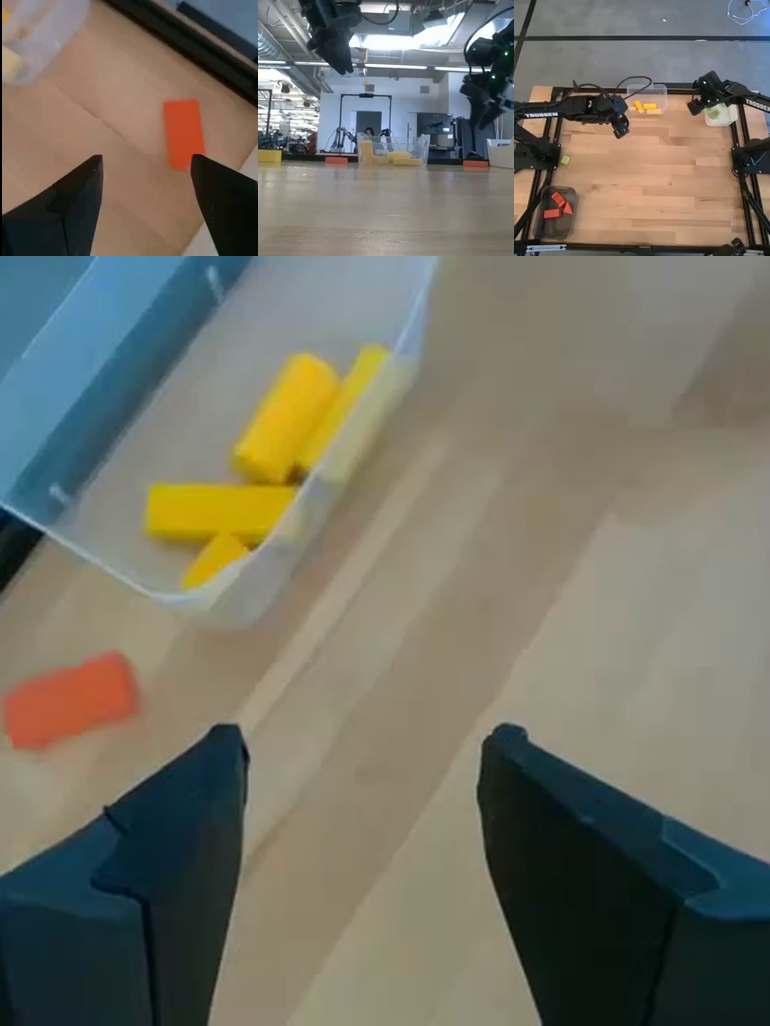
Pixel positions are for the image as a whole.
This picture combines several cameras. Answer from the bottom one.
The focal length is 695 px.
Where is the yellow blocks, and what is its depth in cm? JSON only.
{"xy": [268, 460], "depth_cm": 32.9}
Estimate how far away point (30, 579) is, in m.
0.367
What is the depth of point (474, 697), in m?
0.310
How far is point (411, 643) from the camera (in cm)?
32.2
